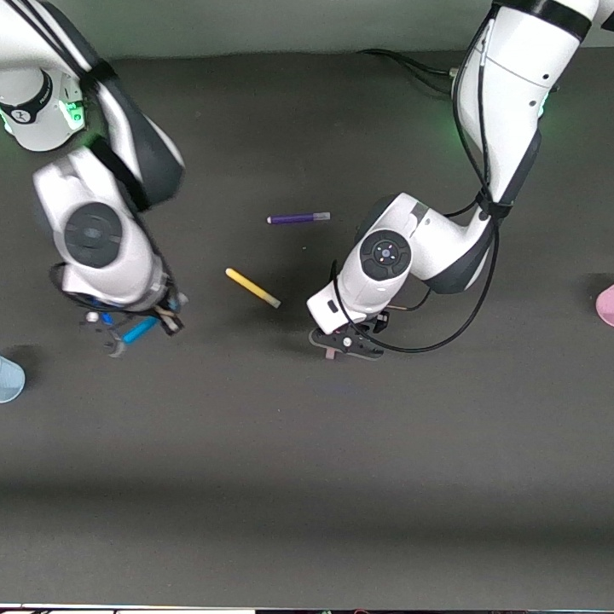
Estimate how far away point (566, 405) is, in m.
1.018
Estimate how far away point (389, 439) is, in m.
1.014
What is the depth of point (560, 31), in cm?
59.8
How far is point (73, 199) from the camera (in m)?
0.584
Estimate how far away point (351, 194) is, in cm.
119.6
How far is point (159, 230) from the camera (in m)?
1.183
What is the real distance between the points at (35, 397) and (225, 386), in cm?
36.4
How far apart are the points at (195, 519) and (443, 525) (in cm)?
43.1
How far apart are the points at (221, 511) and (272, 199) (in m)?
0.638
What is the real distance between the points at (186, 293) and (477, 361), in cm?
58.2
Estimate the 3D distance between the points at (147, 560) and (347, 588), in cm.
34.3
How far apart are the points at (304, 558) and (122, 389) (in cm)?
45.1
